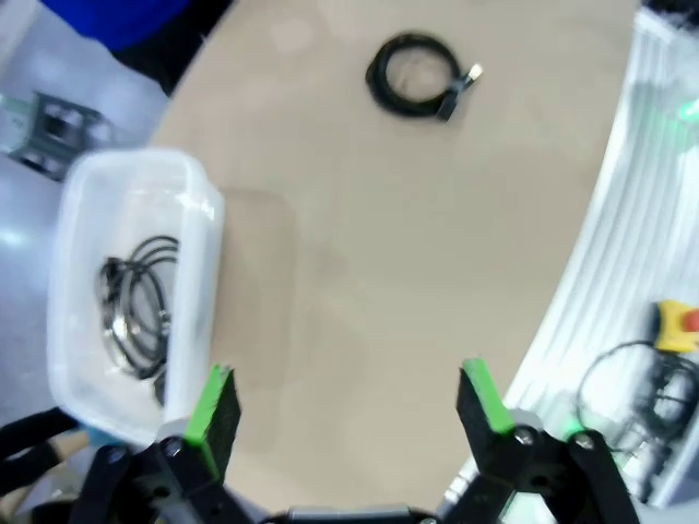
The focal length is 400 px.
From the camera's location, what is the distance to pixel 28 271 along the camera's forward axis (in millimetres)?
1664

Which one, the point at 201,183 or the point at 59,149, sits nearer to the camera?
the point at 201,183

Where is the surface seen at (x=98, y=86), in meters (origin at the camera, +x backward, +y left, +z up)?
(-1.647, 1.324, 0.968)

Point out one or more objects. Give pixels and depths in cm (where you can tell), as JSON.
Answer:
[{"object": "clear plastic box", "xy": [137, 164]}, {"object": "coil", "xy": [415, 74], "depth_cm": 47.2}]

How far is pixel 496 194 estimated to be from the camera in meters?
0.449

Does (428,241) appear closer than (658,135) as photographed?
Yes

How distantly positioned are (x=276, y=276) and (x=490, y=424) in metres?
0.406

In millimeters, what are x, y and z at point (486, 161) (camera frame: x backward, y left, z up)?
(-453, -169, 132)

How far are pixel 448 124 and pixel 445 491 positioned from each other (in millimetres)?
464

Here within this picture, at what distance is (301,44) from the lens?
500mm

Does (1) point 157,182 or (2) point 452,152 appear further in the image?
(1) point 157,182

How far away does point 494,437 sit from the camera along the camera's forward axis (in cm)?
9.9

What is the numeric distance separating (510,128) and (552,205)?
11.0 centimetres

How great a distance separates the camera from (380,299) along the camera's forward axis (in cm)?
46.4

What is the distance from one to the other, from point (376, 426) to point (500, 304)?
0.689 feet

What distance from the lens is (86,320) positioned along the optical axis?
0.465 meters

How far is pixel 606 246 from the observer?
557 mm

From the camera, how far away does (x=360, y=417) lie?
461mm
